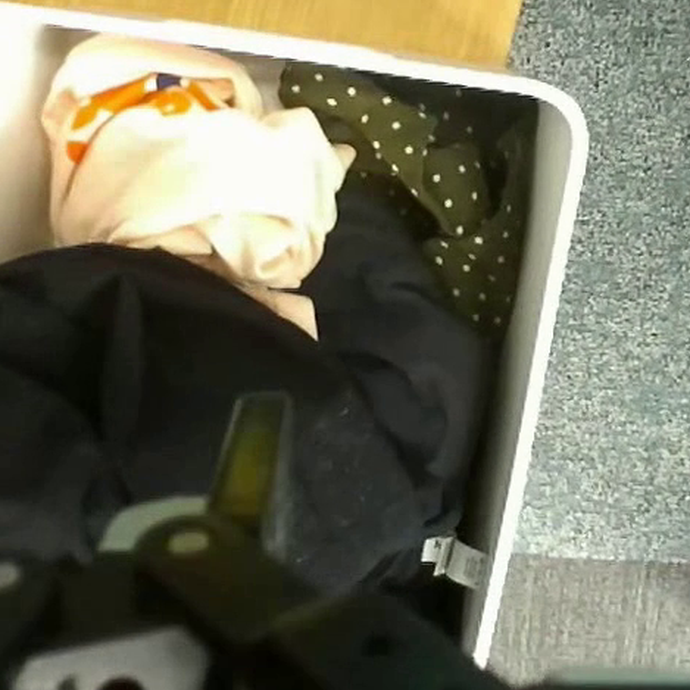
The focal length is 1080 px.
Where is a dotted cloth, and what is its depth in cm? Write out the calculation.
Position in the image: (455, 181)
Endpoints: (390, 201), (502, 107)
Apparent span = sqrt((502 - 390)**2 + (201 - 107)**2) = 146 px
True span ~ 7.7 cm
Distance = focal length * true span / apparent span = 1080 * 7.7 / 146 = 57.0 cm
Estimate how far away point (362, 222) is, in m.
0.573
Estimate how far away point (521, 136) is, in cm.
56.3
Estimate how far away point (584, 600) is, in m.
1.533
